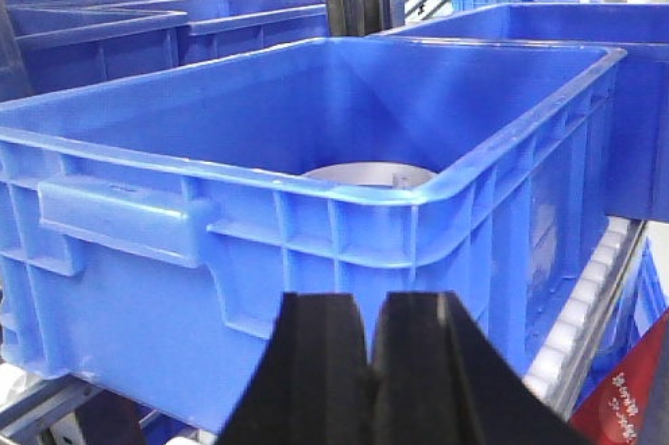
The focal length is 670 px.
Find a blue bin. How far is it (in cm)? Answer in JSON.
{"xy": [343, 128], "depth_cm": 73.4}
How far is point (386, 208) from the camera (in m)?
0.258
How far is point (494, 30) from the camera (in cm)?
102.7
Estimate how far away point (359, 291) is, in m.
0.280
